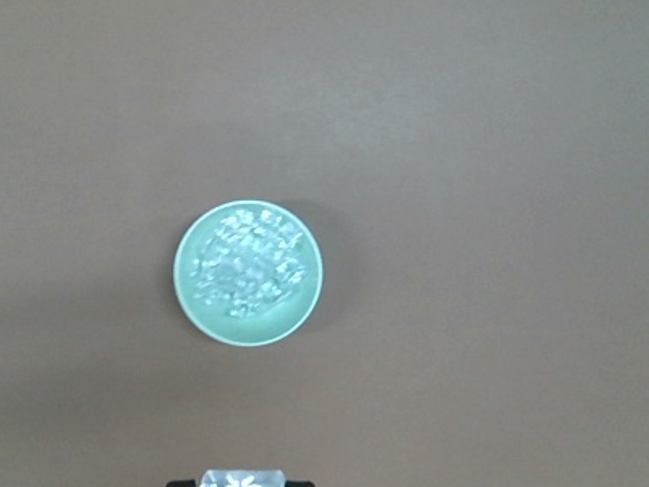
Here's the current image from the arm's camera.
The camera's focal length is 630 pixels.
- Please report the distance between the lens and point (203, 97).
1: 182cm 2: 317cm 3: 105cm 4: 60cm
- 4: 60cm
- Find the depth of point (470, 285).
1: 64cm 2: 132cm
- 1: 64cm
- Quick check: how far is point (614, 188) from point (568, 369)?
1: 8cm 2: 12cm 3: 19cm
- 3: 19cm
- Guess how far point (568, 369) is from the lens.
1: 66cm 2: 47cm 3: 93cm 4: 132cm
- 1: 66cm
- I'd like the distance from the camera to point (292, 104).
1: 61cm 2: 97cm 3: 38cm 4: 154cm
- 1: 61cm
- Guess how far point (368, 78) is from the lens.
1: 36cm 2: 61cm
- 2: 61cm
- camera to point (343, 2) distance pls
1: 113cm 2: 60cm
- 2: 60cm
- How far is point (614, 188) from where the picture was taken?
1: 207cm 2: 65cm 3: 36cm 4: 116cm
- 2: 65cm
